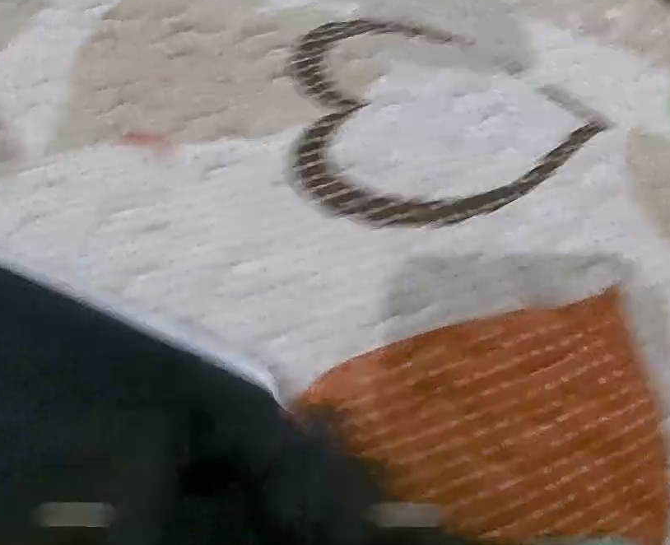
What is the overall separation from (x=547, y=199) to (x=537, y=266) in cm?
2.7

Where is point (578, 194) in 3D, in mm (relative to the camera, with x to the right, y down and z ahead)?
(85, -26, 158)

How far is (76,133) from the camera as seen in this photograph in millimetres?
161

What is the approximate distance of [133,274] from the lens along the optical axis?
13.6 centimetres

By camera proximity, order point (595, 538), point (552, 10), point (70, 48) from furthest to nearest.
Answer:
point (552, 10), point (70, 48), point (595, 538)

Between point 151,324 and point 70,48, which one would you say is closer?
point 151,324

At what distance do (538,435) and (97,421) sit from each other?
11.3 cm

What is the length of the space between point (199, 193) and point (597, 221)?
131 millimetres

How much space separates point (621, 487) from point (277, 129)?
153 millimetres

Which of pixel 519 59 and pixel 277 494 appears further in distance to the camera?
pixel 519 59

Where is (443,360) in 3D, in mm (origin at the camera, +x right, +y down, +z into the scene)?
(29, 22, 129)

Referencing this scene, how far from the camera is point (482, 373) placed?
12.8 cm

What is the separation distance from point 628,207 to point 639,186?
0.016 meters

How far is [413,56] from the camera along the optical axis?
18.9 centimetres

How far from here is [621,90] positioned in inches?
7.89

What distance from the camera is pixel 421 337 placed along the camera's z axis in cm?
13.2

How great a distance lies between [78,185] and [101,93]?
0.153ft

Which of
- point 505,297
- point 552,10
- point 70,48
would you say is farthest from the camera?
point 552,10

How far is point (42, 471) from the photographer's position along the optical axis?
10.4cm

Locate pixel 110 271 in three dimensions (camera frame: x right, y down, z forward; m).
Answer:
(-0.064, -0.001, 0.136)

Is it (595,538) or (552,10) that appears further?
(552,10)

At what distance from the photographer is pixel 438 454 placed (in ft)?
0.384

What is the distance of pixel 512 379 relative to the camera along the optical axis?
12.7cm
